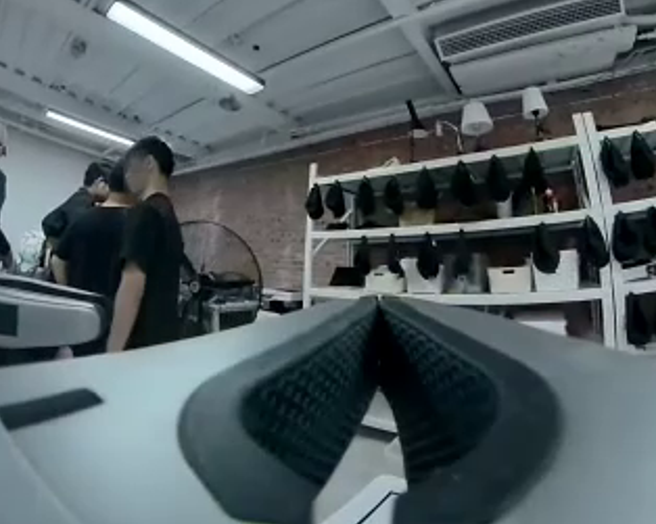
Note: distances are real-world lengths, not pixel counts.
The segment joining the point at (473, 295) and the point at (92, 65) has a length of 424 cm.
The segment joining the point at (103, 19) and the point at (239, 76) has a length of 140 cm.
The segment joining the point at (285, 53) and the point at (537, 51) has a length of 215 cm.
